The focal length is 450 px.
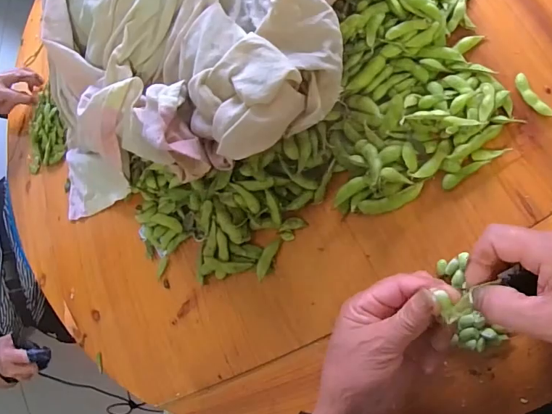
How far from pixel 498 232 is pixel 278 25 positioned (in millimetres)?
223

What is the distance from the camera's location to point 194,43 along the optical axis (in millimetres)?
340

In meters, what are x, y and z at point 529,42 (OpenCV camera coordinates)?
(0.219, -0.146, 0.329)

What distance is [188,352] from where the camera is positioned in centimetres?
44.9

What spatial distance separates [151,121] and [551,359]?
0.364 m

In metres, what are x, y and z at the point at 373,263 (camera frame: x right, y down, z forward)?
(0.080, 0.048, 0.370)

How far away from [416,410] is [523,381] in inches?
3.56

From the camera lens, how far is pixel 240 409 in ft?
1.355

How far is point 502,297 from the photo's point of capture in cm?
24.1

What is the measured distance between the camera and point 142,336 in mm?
480

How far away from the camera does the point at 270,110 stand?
32.1 centimetres

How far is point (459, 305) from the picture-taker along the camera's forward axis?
270 mm

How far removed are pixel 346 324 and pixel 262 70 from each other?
0.624ft

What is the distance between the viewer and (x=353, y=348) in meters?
0.286

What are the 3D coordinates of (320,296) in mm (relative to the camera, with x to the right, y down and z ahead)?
(37, 78, 389)

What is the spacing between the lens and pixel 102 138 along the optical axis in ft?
1.313
